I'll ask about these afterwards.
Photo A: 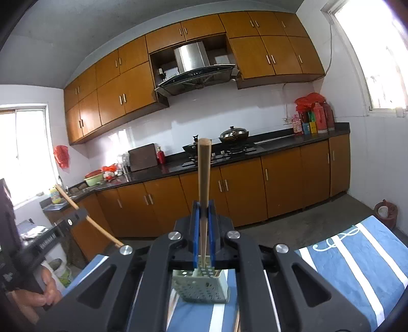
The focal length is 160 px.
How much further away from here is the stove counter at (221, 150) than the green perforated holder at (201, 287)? 132 cm
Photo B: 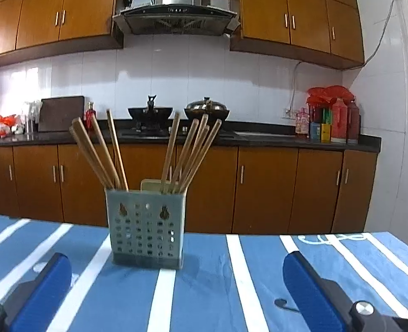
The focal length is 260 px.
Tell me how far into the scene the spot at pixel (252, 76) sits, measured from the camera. 206 cm
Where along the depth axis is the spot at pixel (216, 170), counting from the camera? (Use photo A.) 139 cm
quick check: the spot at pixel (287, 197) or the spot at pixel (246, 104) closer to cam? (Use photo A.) the spot at pixel (287, 197)
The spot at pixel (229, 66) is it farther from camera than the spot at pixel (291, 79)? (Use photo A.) no
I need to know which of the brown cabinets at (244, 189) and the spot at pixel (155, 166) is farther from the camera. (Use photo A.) the spot at pixel (155, 166)
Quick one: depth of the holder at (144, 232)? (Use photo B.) 41 cm
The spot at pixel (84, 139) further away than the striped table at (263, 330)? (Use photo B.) yes
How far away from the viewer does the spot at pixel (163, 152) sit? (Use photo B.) 153 cm
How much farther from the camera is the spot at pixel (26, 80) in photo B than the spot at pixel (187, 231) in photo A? 175 cm
